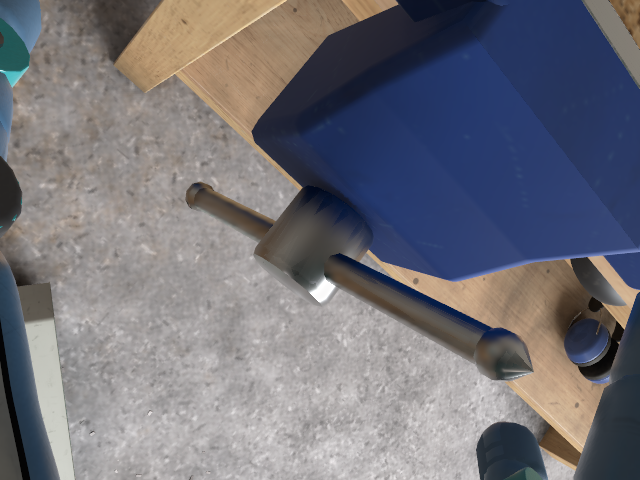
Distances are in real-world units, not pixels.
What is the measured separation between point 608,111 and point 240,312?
1074 mm

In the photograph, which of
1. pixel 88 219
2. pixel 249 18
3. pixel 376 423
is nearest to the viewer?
pixel 249 18

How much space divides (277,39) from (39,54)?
0.403 metres

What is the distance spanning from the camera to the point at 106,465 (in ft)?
3.593

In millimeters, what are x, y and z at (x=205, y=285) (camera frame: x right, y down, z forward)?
(-217, 86, 1136)

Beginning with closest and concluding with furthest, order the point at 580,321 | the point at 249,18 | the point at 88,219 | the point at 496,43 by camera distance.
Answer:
the point at 496,43 < the point at 249,18 < the point at 88,219 < the point at 580,321

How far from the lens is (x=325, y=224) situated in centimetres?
18.2

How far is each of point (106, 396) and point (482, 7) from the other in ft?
3.606

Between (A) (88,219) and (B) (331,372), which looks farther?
(B) (331,372)

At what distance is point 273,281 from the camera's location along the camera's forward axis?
3.918ft

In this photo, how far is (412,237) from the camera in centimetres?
18.0

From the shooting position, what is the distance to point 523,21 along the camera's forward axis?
122 mm

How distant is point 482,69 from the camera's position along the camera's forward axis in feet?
0.404

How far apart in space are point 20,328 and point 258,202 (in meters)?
1.112

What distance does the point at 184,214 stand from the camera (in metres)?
1.103

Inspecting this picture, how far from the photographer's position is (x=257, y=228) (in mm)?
209

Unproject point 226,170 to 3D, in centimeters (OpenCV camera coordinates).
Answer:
(-17.6, -13.1, 112.7)

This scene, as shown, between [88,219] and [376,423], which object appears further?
[376,423]

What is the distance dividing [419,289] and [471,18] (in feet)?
3.110

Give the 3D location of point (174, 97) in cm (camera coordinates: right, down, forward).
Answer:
(-26.1, -25.5, 107.2)

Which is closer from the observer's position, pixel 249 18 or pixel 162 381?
pixel 249 18

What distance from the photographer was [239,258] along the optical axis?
1.158 metres

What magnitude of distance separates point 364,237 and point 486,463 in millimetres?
74
